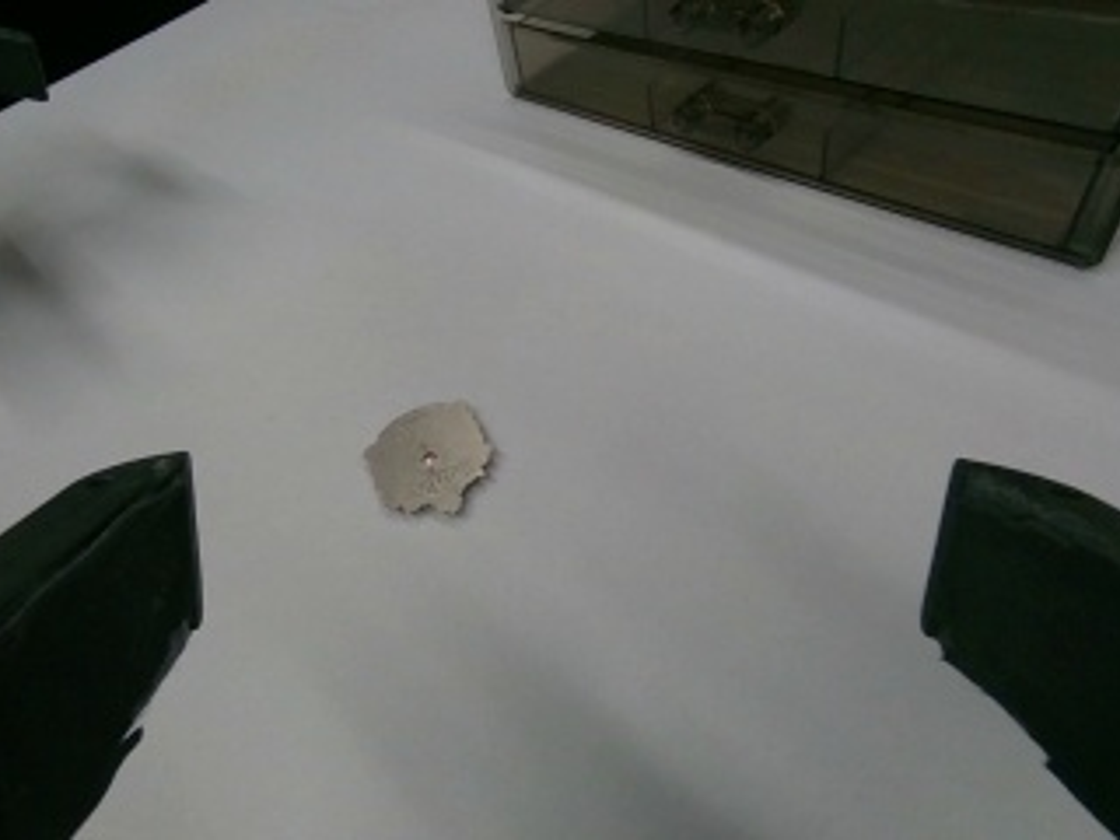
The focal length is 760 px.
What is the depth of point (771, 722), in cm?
15.4
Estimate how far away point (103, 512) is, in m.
0.07
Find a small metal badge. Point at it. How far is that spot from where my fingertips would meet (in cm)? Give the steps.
Where the fingertips would meet: pixel (541, 478), depth ≈ 11.2 cm
Small metal badge: pixel (428, 456), depth ≈ 22.0 cm
Ahead = object depth - fingertip depth = 22.0 - 11.2 = 10.8 cm
Right of the fingertips ≈ -2.4 cm
Down from the fingertips ≈ 0.2 cm
Distance = √(ahead² + right² + down²) = √(10.8² + (-2.4)² + 0.2²) = 11.1 cm
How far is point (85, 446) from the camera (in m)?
0.26
